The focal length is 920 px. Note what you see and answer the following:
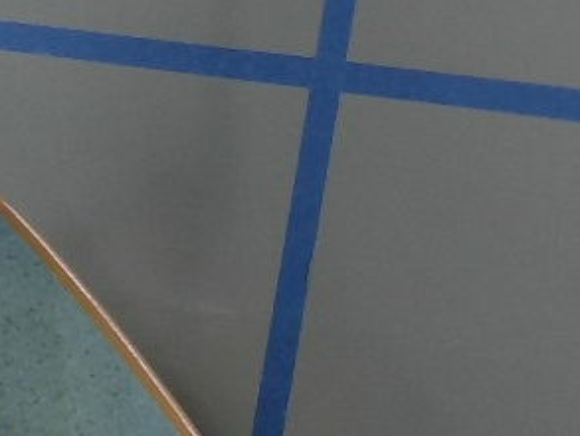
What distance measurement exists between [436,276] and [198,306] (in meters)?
0.08

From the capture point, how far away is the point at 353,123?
0.31m

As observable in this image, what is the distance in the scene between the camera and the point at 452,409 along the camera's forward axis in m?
0.30

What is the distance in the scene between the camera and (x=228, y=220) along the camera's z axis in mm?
306

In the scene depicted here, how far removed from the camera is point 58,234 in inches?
12.17

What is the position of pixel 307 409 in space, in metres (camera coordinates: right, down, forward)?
(0.006, 0.062, 0.300)

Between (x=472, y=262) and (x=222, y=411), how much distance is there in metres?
0.09

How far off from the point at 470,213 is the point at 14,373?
0.15 meters

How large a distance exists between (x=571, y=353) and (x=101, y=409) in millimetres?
147

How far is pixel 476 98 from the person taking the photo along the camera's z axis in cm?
30.5

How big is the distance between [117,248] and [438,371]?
0.369 ft

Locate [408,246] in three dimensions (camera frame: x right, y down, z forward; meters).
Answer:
(0.038, 0.009, 0.303)

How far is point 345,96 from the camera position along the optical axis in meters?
0.31

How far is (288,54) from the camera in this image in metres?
0.31

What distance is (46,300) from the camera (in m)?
0.25

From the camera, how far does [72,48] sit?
31.5cm

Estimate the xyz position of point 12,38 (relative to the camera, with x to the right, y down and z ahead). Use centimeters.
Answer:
(-9.7, -6.3, 31.6)
